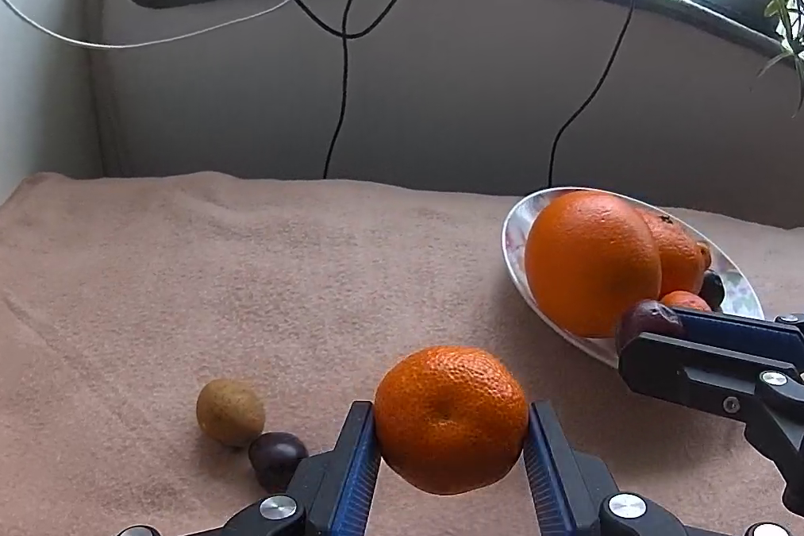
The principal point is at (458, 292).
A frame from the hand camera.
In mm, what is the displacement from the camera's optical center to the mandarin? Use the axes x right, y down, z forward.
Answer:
(0, 30, 101)
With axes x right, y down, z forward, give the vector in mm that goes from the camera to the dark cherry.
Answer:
(-67, 63, 168)
